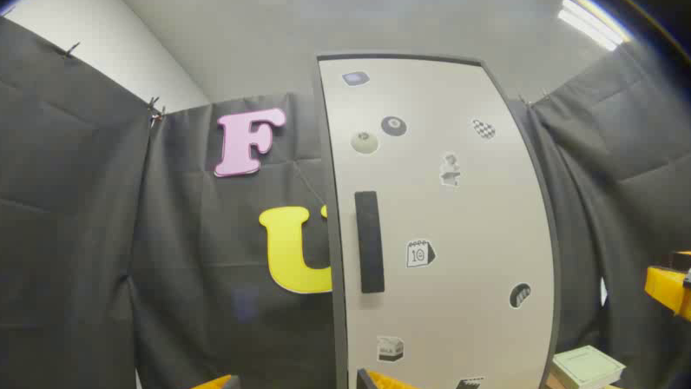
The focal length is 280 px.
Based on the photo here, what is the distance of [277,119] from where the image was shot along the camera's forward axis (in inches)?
45.32

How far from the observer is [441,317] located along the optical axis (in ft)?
1.137

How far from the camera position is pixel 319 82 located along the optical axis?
517 millimetres

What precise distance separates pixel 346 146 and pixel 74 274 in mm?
895

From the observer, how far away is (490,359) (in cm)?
31.1

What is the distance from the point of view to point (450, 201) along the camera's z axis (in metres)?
0.406

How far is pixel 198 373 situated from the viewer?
69.0 centimetres

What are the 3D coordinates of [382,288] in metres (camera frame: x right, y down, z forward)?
(0.053, 0.141, 0.351)

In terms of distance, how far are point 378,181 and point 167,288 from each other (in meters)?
0.850

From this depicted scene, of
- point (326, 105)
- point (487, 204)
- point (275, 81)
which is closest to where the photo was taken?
point (487, 204)

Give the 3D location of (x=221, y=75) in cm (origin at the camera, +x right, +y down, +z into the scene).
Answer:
(-120.4, -148.3, 246.7)

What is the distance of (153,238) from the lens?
0.835 meters

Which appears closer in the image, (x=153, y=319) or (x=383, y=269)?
(x=383, y=269)

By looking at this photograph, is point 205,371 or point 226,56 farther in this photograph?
point 226,56

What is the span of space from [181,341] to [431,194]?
95.9cm

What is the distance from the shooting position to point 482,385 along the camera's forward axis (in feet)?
0.970

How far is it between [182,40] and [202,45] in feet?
0.670
